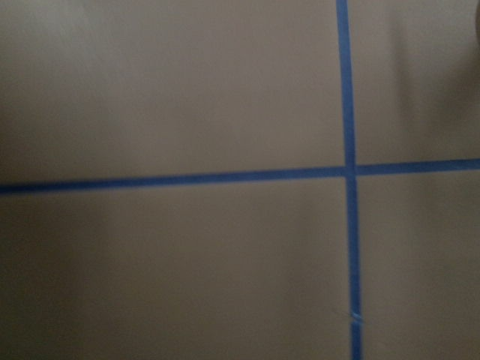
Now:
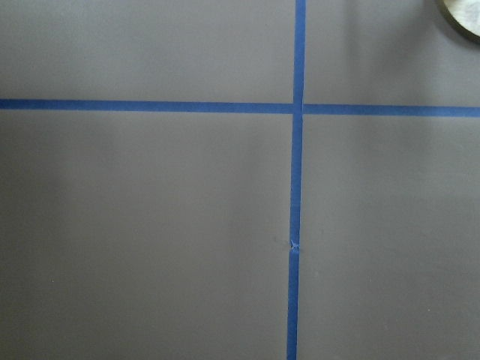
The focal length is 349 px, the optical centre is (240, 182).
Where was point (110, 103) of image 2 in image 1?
[155, 178]
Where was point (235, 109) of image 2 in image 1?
[284, 176]
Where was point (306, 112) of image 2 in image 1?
[359, 173]
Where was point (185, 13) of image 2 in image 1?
[226, 82]
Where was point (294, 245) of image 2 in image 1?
[355, 316]
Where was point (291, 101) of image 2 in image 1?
[343, 163]
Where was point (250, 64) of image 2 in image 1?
[296, 129]
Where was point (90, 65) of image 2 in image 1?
[133, 141]
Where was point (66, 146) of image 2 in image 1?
[113, 224]
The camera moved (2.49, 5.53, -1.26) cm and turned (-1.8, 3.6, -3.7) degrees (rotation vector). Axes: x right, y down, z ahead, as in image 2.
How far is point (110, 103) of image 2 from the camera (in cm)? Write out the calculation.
In image 1: (155, 178)
Lens distortion: small
Corrected for the turn = (155, 178) rotated by (1.8, -3.6, 3.7) degrees = (132, 161)
Parallax in y = 161 - 103 = 58 px
Pixels from centre = 161 - 182 = -21 px
Depth = (focal length * move down - pixels from centre * move ahead) / parallax = (349 * 5.53 - (-21) * (-1.26)) / 58 = (1929.97 - 26.46) / 58 = 1903.51 / 58 = 32.8 cm
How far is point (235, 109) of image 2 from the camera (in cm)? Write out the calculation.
In image 1: (284, 176)
Lens distortion: small
Corrected for the turn = (284, 176) rotated by (1.8, -3.6, 3.7) degrees = (263, 167)
Parallax in y = 167 - 109 = 58 px
Pixels from centre = 167 - 182 = -15 px
Depth = (focal length * move down - pixels from centre * move ahead) / parallax = (349 * 5.53 - (-15) * (-1.26)) / 58 = (1929.97 - 18.9) / 58 = 1911.07 / 58 = 32.9 cm
